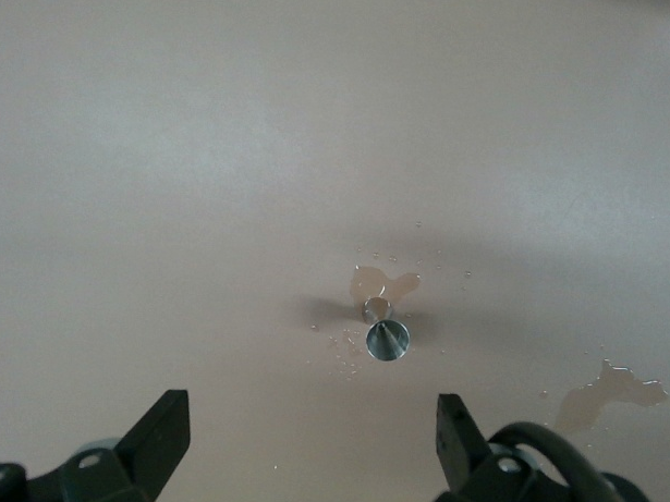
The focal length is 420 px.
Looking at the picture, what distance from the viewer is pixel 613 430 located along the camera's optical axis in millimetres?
598

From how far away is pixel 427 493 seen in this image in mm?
612

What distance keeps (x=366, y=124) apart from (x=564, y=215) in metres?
0.29

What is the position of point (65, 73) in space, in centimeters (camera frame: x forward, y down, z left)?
(53.3, -22.3, 33.9)

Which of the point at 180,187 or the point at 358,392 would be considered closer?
the point at 180,187

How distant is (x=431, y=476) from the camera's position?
1.997 ft

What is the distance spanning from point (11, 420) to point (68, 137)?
0.41m

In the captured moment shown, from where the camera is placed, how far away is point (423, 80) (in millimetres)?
534

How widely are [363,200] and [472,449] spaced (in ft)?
1.50

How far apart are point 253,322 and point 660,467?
628 mm

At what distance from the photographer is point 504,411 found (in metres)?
0.59

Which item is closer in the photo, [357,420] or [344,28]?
[344,28]

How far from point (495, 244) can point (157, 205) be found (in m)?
0.45

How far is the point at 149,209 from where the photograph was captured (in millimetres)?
557

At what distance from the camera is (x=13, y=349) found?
0.58 metres

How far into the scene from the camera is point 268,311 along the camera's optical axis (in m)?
0.57

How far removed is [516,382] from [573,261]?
18.6 centimetres

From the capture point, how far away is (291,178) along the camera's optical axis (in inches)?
21.67

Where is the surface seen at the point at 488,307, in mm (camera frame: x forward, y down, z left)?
(574, 78, -210)

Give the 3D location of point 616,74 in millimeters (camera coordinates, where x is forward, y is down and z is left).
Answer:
(531, -225, -358)

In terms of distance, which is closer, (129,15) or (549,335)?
(129,15)
